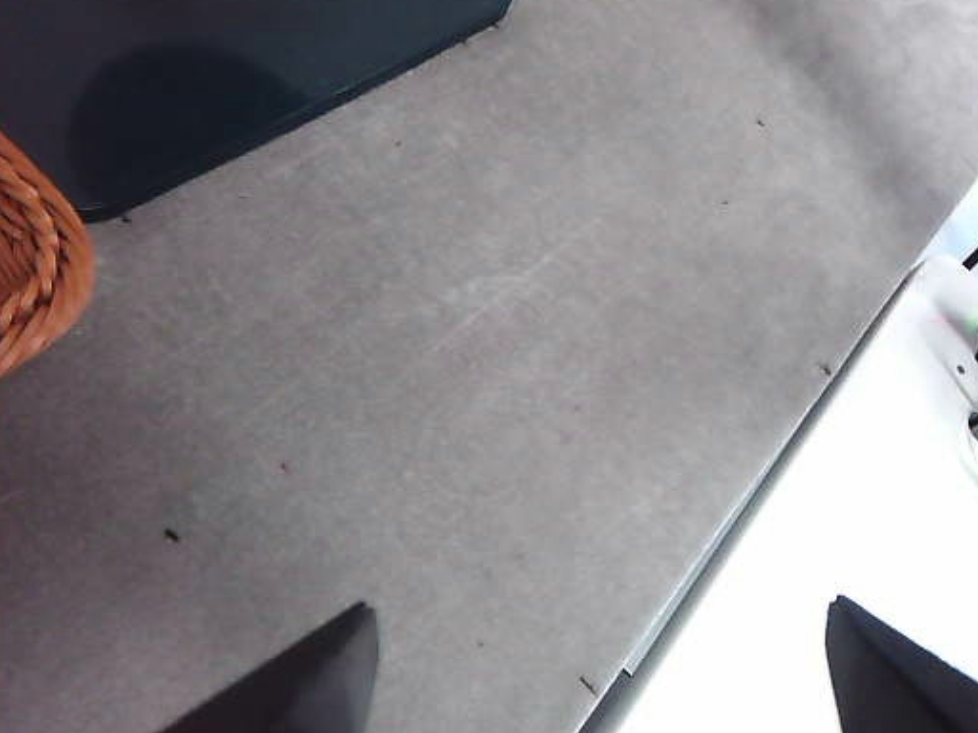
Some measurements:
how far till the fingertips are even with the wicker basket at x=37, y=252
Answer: 14.2 cm from the fingertips.
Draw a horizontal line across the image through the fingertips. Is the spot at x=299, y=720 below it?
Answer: Yes.
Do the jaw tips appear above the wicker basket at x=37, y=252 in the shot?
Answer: No.
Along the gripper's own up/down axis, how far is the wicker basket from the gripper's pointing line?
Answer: Move 2.8 cm up.
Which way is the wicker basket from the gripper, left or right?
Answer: Going by the photo, left.
